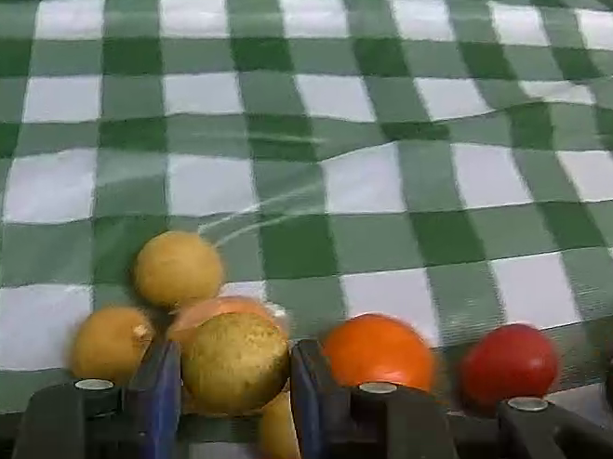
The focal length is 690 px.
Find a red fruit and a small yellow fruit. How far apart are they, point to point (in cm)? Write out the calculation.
Red fruit: pixel (513, 362), depth ≈ 20.8 cm
Small yellow fruit: pixel (177, 270), depth ≈ 22.0 cm
Offset in the image plane ≈ 11.4 cm
Depth offset = 22.0 - 20.8 = 1.2 cm
Straight-line distance = sqrt(offset in the image plane^2 + depth offset^2) = sqrt(11.4^2 + 1.2^2) = 11.5 cm
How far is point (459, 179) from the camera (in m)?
0.282
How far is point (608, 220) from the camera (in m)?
0.277
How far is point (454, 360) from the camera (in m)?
0.230
